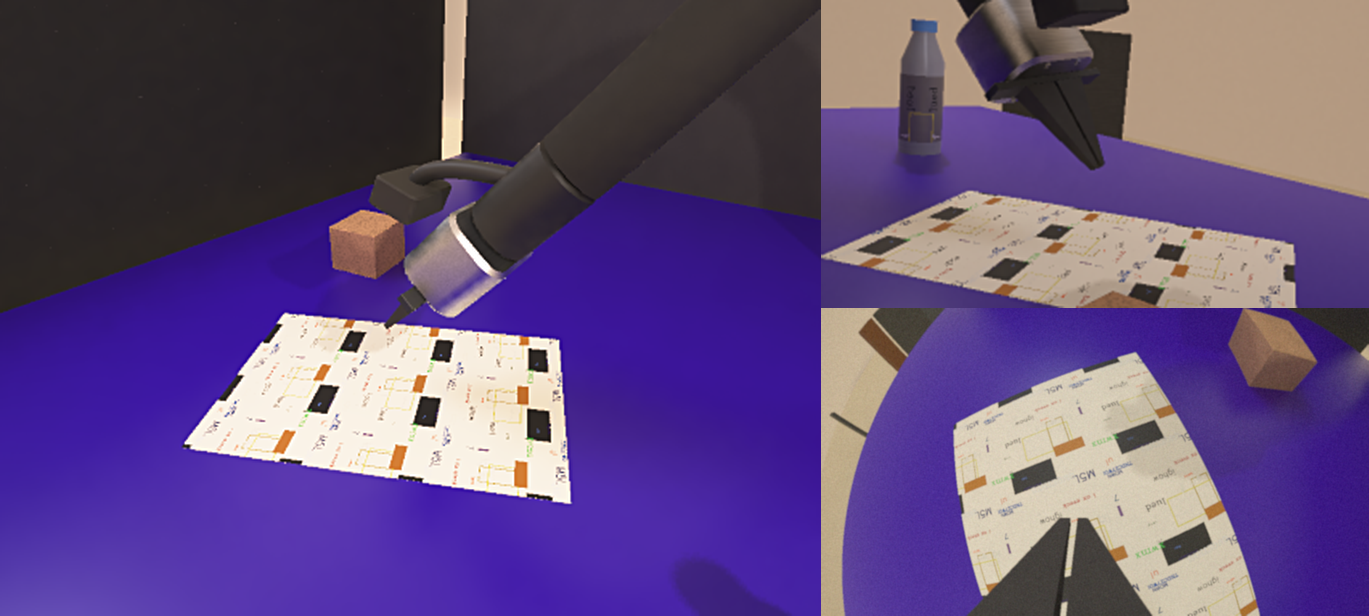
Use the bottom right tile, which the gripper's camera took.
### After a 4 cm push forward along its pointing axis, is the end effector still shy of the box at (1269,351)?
yes

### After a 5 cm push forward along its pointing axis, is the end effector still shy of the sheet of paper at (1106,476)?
yes

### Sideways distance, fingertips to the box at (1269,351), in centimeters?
16.7 cm right

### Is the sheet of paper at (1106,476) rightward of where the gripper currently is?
yes

